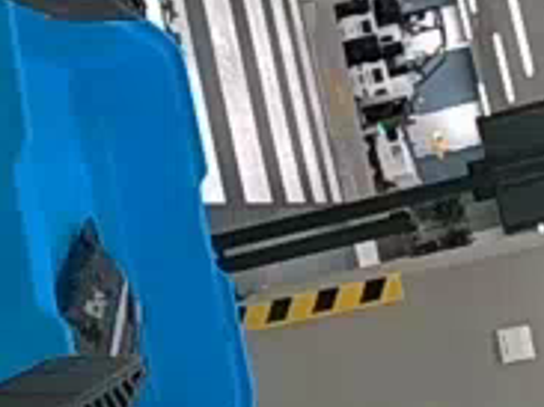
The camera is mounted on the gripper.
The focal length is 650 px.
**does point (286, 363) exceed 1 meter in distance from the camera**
Yes

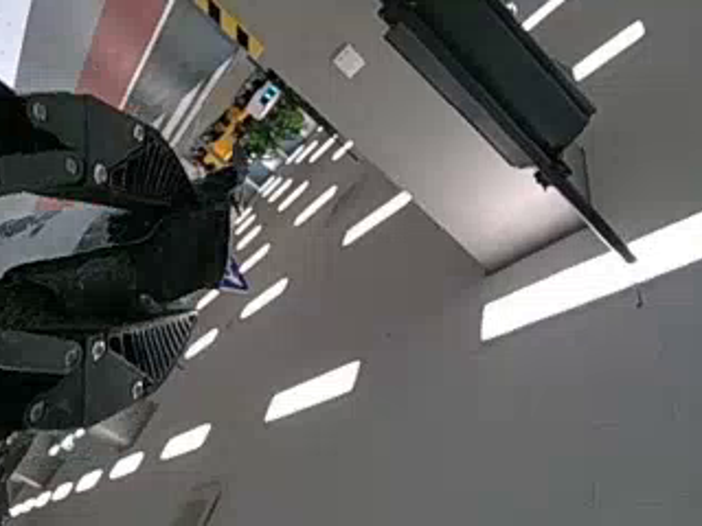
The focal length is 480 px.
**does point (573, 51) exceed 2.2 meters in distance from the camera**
Yes

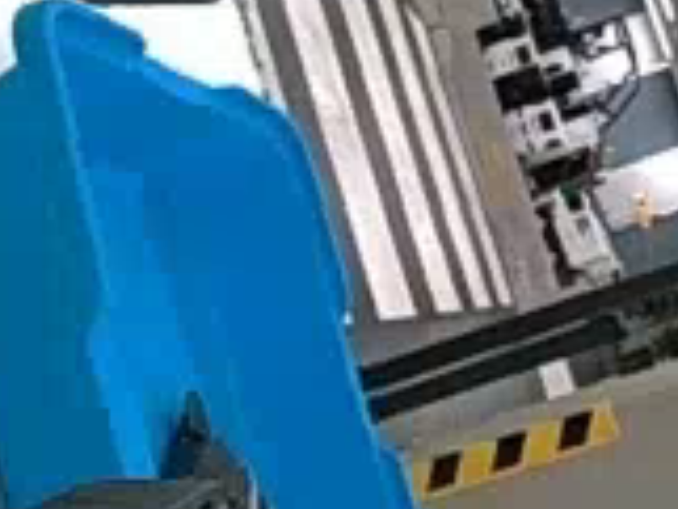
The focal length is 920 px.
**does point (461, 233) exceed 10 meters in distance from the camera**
No

